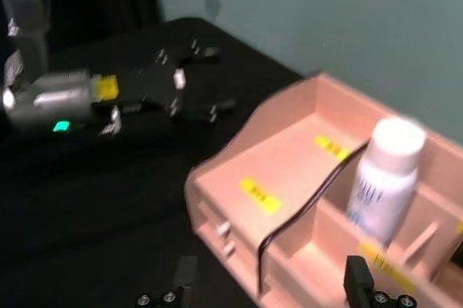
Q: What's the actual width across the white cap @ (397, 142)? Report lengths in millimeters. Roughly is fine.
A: 32 mm
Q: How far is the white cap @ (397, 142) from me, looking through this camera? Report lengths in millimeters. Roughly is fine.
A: 245 mm
